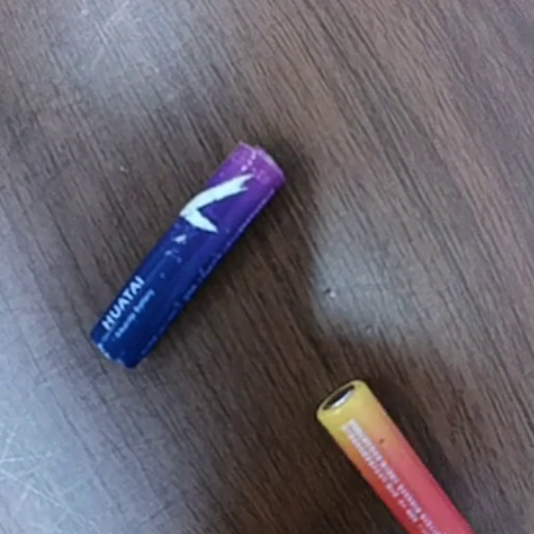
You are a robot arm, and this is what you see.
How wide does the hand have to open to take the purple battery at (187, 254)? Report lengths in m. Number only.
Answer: 0.010
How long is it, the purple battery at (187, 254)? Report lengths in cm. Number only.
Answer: 4.3
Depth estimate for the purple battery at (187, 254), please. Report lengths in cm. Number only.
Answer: 8.4
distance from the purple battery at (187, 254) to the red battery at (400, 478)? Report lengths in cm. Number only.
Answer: 5.4
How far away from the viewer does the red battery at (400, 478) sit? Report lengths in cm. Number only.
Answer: 9.3
